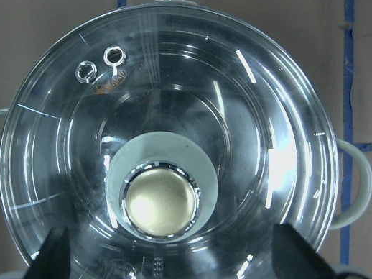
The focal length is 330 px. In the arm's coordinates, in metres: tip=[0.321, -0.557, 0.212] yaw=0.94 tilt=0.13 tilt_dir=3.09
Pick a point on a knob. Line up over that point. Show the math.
Knob: pixel (162, 204)
Where the gripper would land: (168, 220)
Error right in the picture ~ -0.003 m
Error up in the picture ~ 0.009 m
Picture right, in the arm's axes = (cos(yaw), sin(yaw)) = (cos(0.94), sin(0.94)) = (0.590, 0.808)
Picture up, in the arm's axes = (-sin(yaw), cos(yaw)) = (-0.808, 0.590)
Move = error right * picture right + error up * picture up = -0.003 * (0.590, 0.808) + 0.009 * (-0.808, 0.590) = (-0.009, 0.003) m
New position = tip + move = (0.321, -0.557) + (-0.009, 0.003) = (0.312, -0.554) m
Length of the move = sqrt((-0.009)**2 + 0.003**2) = 0.009 m
Already lined up (within 0.02 m)? 0.009 < 0.02, so yes
